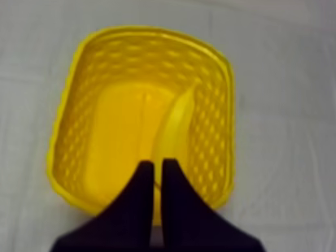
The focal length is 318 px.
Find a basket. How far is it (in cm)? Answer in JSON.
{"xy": [102, 81], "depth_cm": 41.0}
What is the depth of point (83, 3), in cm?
49.3
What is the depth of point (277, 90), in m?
0.48
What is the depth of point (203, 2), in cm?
53.7
